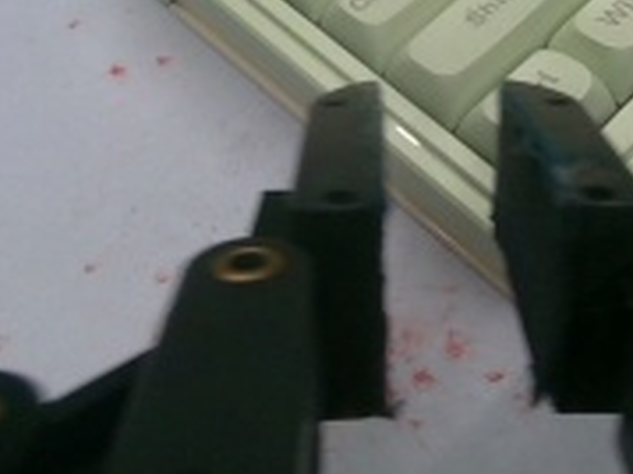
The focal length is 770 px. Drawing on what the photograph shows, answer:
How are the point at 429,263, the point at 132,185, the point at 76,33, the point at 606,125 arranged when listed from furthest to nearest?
the point at 76,33, the point at 132,185, the point at 429,263, the point at 606,125

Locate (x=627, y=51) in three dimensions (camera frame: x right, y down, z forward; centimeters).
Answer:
(5.3, -3.2, 12.3)

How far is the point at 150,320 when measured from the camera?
0.159 metres

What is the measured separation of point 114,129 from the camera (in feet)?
0.608

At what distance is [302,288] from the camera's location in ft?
0.246

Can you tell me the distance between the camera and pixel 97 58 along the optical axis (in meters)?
0.198

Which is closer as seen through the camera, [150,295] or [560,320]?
[560,320]

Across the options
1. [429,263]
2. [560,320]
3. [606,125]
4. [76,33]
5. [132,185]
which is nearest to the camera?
[560,320]

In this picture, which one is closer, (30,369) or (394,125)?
(394,125)

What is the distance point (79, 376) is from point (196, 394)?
4.04 inches

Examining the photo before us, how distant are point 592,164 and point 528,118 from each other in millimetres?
14

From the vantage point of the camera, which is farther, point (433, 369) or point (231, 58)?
point (231, 58)

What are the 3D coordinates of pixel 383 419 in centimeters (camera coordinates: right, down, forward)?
(1.2, 3.2, 13.7)

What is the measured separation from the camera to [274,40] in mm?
151

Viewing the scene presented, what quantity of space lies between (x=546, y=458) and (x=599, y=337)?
52 millimetres

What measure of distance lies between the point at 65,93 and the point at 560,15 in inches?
4.82

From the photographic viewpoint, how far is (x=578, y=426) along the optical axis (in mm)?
127

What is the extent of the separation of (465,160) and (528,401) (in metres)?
0.043

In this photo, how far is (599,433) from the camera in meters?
0.125

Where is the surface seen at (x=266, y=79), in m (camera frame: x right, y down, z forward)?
(-0.011, -0.035, 0.171)

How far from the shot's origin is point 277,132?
0.563 ft

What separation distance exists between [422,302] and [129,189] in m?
0.073

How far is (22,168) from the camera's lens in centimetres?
18.7
